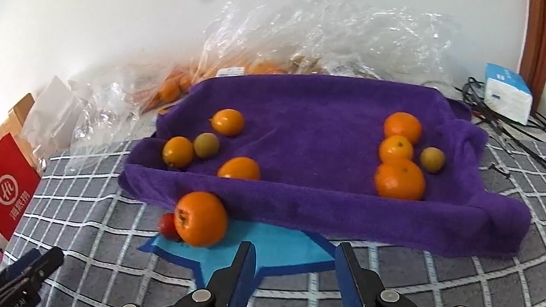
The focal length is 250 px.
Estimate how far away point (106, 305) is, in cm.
14.1
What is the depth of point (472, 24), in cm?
32.0
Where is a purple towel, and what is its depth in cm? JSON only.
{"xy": [322, 137], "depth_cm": 26.0}
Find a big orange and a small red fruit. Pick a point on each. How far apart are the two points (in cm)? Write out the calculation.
Big orange: at (200, 220), depth ≈ 16.1 cm
Small red fruit: at (168, 226), depth ≈ 17.8 cm
Difference in the image plane ≈ 3.7 cm
Depth difference = 17.8 - 16.1 = 1.7 cm
Total distance = √(difference in the image plane² + depth difference²) = √(3.7² + 1.7²) = 4.1 cm
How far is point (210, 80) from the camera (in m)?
0.332
